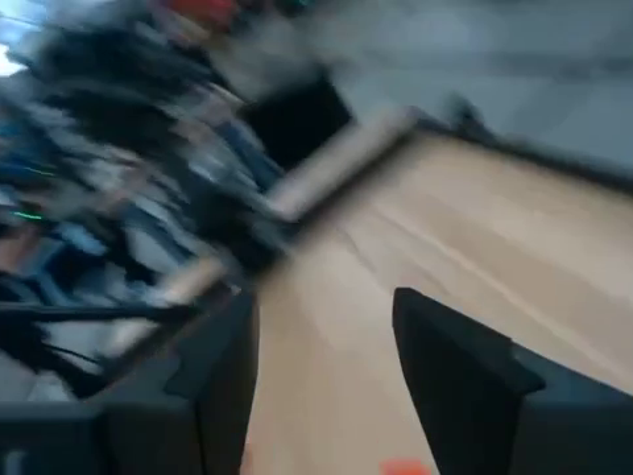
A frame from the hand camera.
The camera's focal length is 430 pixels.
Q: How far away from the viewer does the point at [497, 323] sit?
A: Approximately 419mm.
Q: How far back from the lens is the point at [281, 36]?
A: Approximately 4870mm.
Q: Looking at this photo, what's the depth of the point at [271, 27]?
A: Approximately 4815mm.
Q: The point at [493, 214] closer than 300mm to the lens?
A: No.
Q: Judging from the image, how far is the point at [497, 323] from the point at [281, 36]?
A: Approximately 5092mm.
